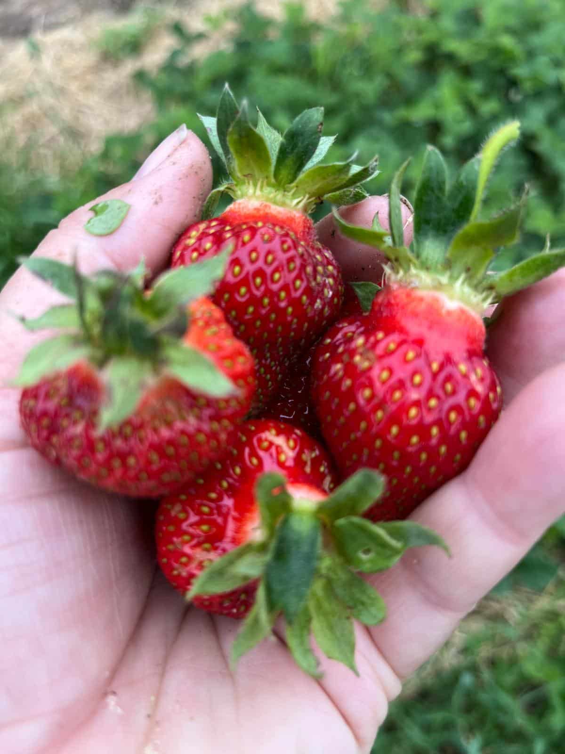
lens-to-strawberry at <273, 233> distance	8.8 inches
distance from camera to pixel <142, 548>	9.6 inches
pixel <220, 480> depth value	8.5 inches
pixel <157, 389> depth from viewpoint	7.7 inches
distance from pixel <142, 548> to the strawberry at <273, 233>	2.9 inches
